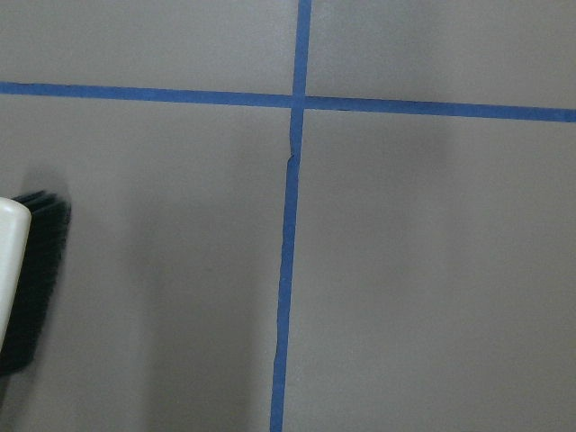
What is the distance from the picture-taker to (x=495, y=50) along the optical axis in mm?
317

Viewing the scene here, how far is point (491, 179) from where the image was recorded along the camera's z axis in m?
0.319

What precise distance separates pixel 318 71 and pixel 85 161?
0.658 feet

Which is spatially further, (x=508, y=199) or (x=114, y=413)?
(x=114, y=413)

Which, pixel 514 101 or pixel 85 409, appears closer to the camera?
pixel 514 101

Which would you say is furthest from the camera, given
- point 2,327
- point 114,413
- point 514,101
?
point 114,413

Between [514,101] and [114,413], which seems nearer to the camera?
[514,101]

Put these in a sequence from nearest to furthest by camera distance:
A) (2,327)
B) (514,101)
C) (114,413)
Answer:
(2,327), (514,101), (114,413)

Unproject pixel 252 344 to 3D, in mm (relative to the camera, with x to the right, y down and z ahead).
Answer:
(-29, 104, 332)

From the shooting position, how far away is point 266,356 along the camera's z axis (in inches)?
13.05

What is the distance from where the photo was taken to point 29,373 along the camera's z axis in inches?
13.51

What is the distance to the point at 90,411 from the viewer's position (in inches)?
13.40

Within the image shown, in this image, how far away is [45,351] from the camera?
1.122 feet

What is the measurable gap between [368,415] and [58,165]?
320mm

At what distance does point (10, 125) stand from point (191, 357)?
242 mm

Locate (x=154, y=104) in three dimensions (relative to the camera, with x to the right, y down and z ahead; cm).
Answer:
(-10.8, -8.8, 33.4)

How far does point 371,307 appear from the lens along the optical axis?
32.6 centimetres

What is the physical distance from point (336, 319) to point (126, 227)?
184 mm

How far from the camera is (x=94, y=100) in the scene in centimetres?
33.7

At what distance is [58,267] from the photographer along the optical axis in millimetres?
341

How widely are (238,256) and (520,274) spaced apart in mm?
219

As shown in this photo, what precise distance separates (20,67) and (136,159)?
0.409ft

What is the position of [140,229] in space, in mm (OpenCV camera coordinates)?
(-120, 12, 337)
